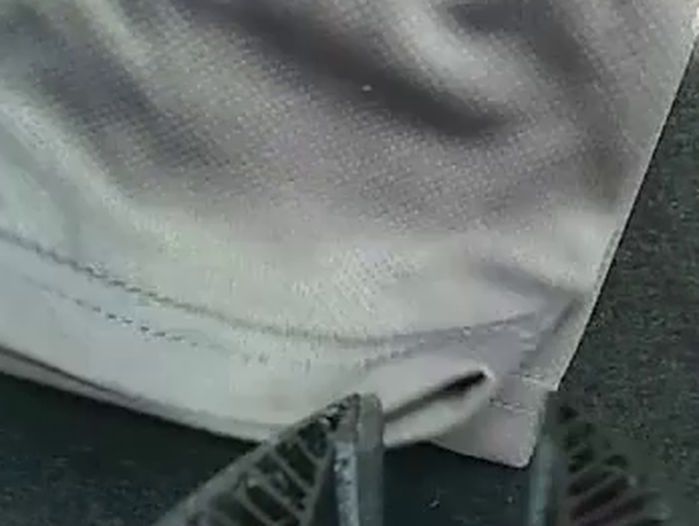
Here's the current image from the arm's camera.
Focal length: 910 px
Pick the nearer of point (448,482) and point (343,414).
Point (343,414).
How far does the camera sit from point (593,351)? (Unit: centimeters)
18.2 cm.
What distance separates point (685,115) from the camera? (Unit: centimeters)
17.2 cm.
Is point (409,502) nearer than 10 cm to the camera or not? (yes/no)
No.
